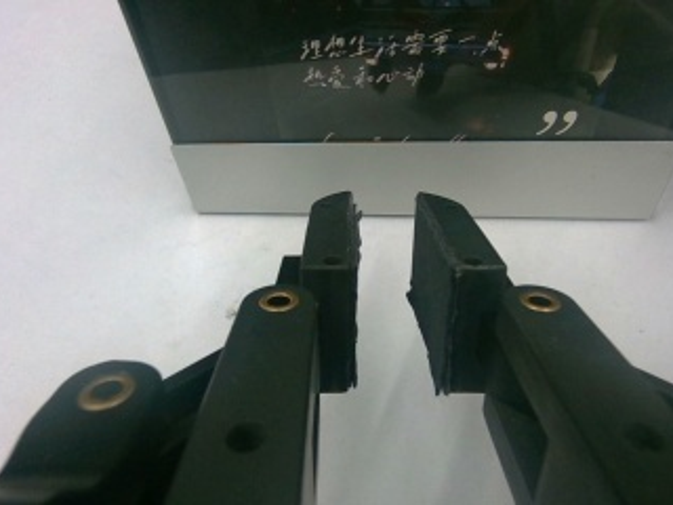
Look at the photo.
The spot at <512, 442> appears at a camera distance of 72 millimeters.
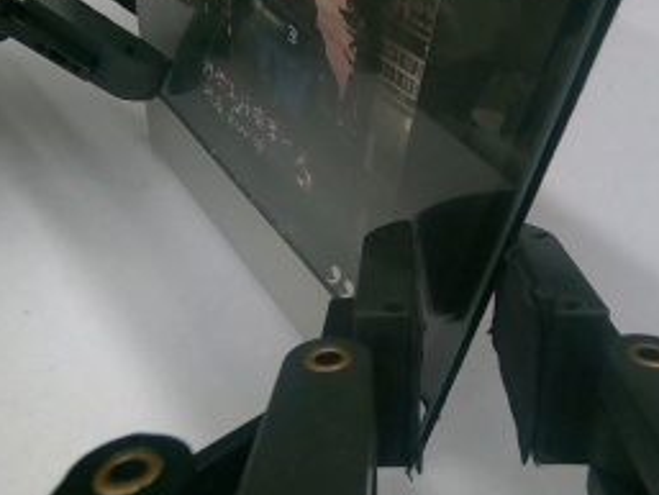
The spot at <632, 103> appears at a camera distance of 222 millimeters.
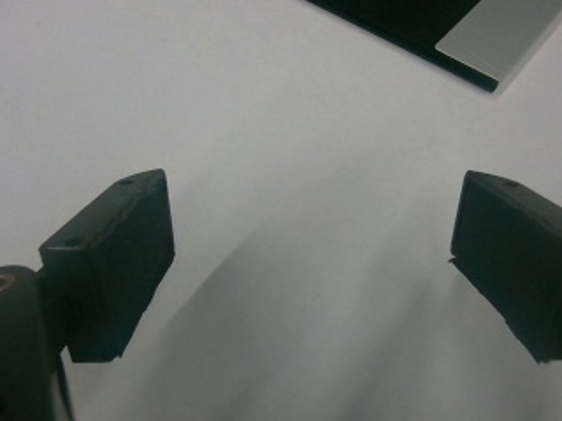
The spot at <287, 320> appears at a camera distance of 106 millimeters.
